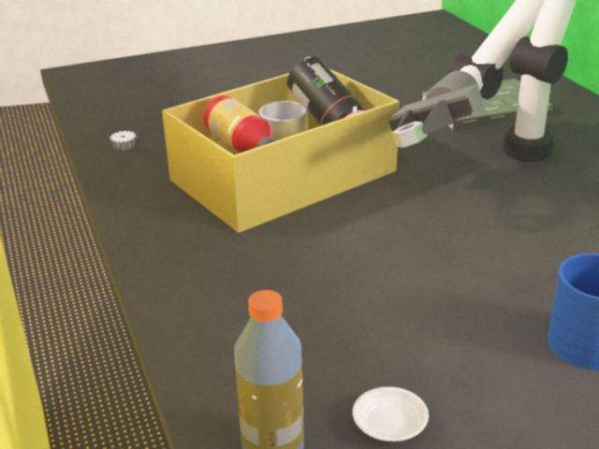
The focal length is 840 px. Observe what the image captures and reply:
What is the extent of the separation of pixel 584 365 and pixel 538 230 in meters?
0.291

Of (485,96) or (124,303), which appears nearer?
(124,303)

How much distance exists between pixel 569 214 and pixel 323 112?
392 mm

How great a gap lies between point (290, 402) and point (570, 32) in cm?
112.7

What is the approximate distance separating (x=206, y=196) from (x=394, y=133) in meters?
0.299

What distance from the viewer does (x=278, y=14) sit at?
3897 millimetres

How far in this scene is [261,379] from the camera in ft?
2.526

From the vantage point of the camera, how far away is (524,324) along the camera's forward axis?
1.013m

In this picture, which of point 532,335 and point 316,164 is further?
point 316,164

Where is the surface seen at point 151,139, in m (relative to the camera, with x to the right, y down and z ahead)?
(-0.258, -0.147, 1.468)

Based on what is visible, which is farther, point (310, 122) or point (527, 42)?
point (310, 122)

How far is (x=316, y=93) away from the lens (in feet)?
4.220

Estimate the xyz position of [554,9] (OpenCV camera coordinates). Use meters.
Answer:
(0.384, -0.324, 1.273)

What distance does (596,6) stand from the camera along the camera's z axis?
5.070 feet

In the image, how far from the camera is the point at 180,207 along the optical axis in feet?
4.161

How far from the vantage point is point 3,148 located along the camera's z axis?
3.523 meters

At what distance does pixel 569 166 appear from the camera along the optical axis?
135.3 centimetres
